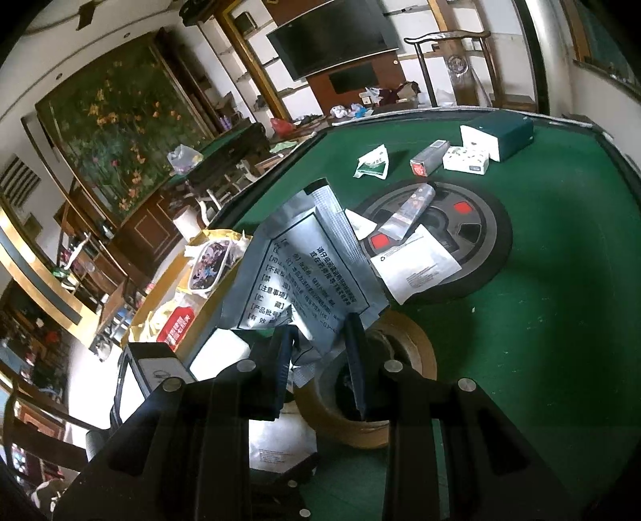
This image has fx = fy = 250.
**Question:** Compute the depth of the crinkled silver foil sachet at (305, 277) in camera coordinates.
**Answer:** 0.4 feet

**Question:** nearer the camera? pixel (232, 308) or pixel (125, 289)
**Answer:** Pixel (232, 308)

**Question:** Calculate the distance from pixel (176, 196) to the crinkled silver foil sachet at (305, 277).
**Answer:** 7.0 feet

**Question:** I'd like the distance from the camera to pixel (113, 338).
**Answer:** 4.6 feet

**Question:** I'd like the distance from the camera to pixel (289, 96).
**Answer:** 8.3 feet

